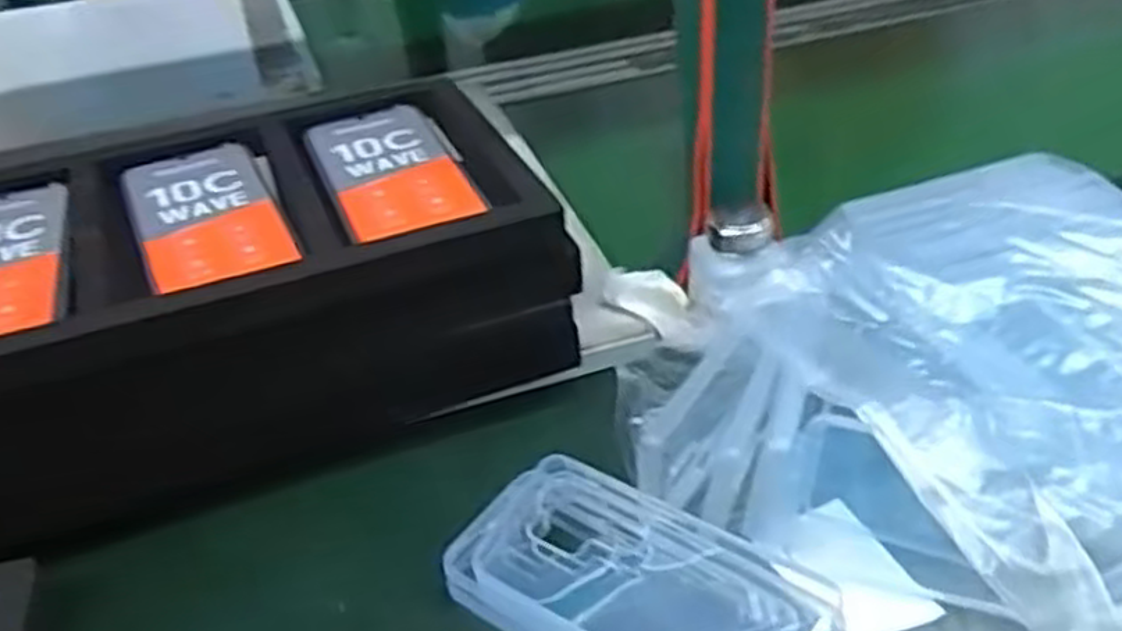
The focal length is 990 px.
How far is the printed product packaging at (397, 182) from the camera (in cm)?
60.6
